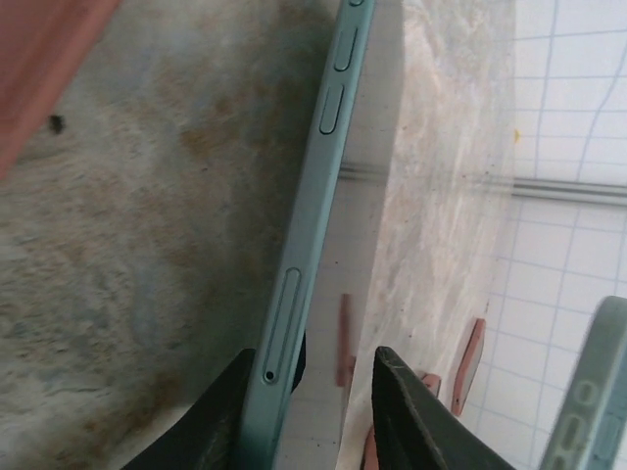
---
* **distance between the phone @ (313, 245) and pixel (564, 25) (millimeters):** 533
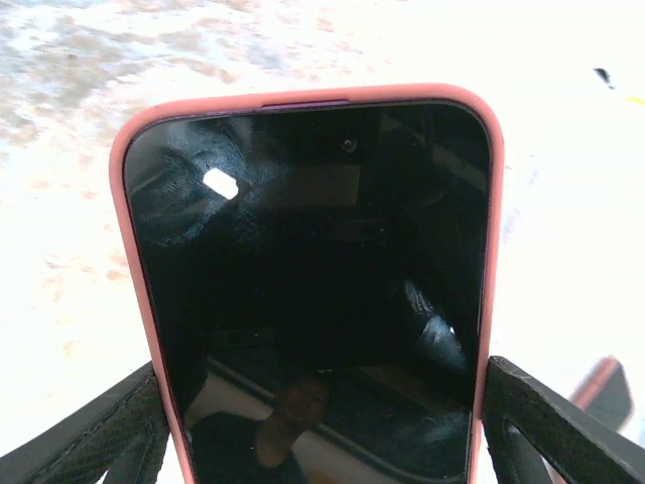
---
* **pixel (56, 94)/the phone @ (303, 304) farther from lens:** pixel (56, 94)
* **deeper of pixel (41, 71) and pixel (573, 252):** pixel (573, 252)
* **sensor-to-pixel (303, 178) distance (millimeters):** 77
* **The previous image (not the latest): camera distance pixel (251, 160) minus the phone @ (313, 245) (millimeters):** 24
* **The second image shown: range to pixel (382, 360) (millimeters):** 88
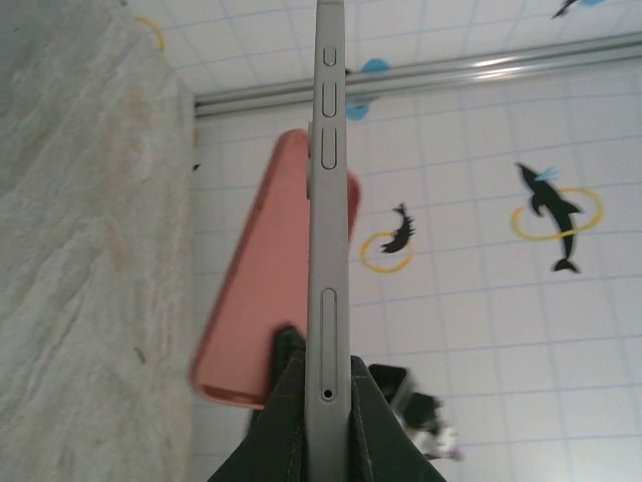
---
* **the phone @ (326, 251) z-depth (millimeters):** 84
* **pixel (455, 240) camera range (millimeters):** 617
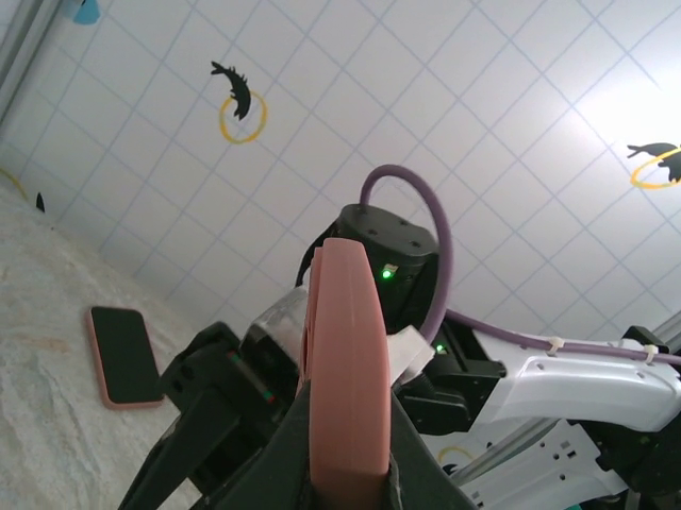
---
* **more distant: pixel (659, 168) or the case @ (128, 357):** pixel (659, 168)
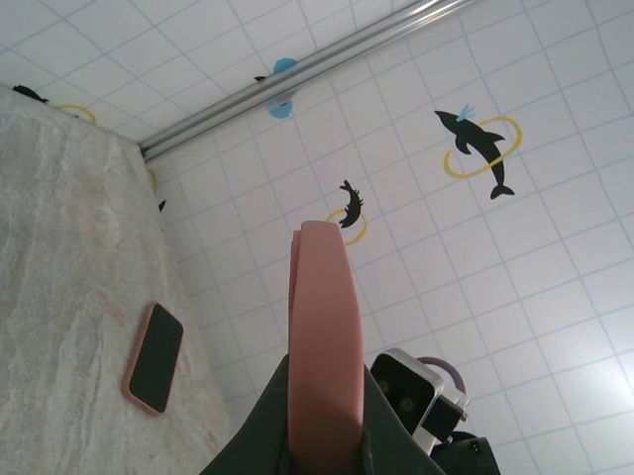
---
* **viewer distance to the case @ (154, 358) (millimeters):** 518
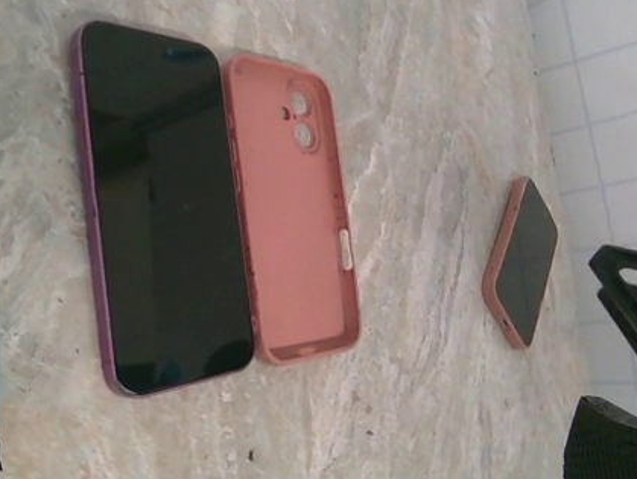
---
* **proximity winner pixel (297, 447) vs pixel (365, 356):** pixel (297, 447)
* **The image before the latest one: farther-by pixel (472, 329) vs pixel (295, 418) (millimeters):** 583
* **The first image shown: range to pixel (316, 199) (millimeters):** 75
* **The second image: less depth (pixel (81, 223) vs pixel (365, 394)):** pixel (365, 394)
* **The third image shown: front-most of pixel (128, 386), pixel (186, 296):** pixel (128, 386)
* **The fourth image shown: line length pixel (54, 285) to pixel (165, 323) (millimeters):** 153
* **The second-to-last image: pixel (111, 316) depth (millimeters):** 491
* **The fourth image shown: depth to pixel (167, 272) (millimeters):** 709
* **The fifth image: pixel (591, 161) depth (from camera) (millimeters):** 617
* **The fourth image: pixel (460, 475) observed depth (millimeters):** 767
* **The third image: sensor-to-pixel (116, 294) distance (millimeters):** 407
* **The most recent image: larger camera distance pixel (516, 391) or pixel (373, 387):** pixel (516, 391)
